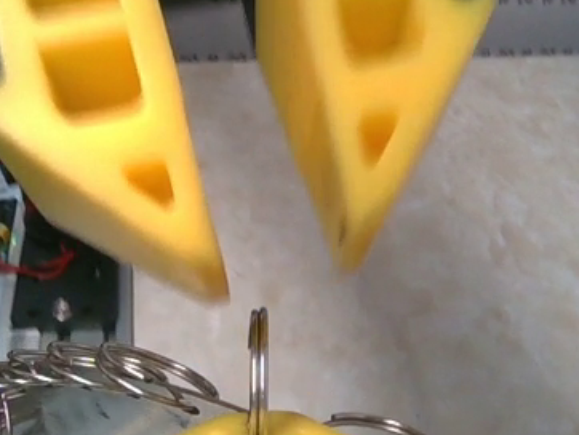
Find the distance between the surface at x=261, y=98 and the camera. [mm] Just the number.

645

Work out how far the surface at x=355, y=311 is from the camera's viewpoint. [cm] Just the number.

45.6

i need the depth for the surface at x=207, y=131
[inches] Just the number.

23.4

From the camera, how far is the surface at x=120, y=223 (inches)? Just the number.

2.9

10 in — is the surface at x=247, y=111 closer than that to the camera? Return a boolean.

false

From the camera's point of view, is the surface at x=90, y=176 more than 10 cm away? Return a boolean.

false

